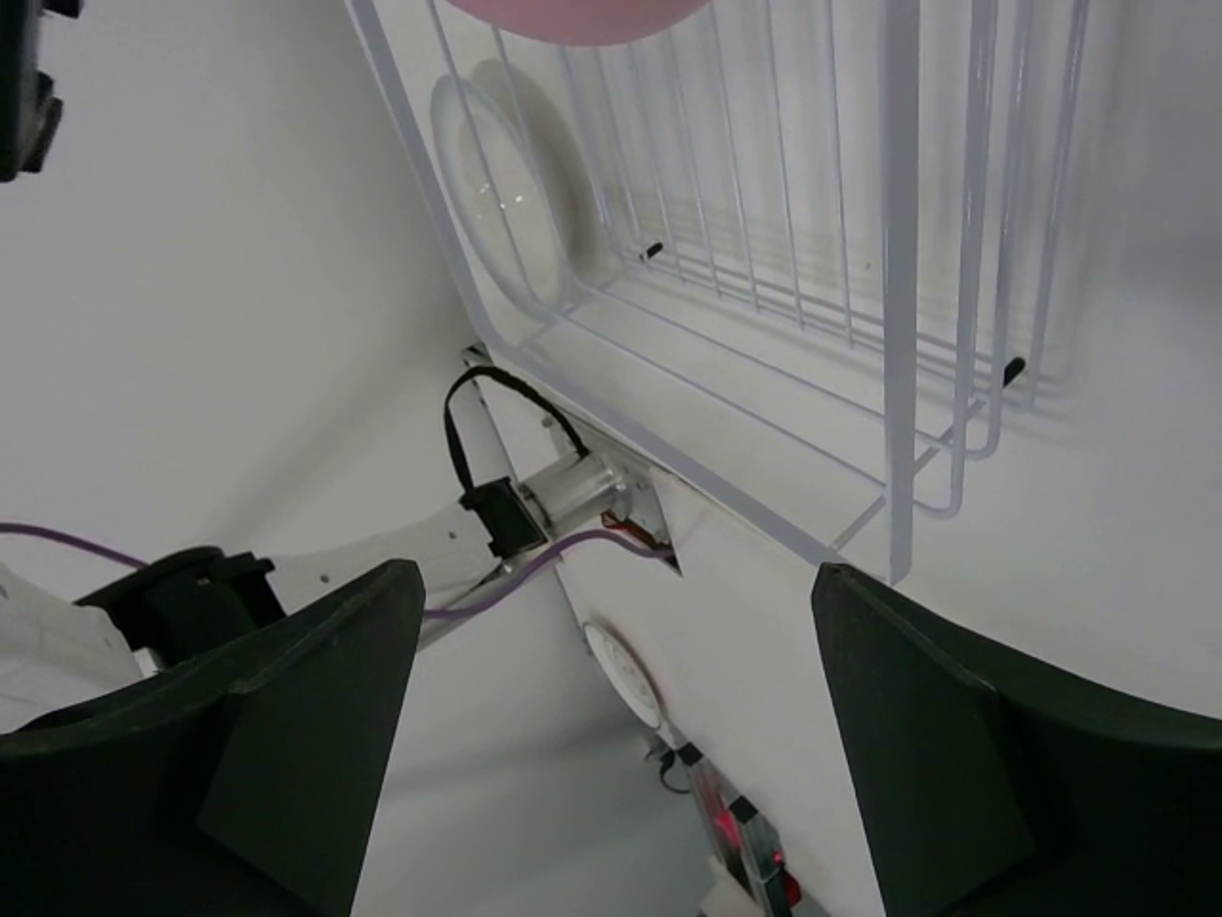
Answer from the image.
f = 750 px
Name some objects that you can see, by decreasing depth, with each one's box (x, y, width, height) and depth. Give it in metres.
- white plate: [582, 623, 82, 107], 1.107 m
- white plate: [432, 75, 141, 242], 0.579 m
- white wire dish rack: [353, 0, 753, 583], 0.345 m

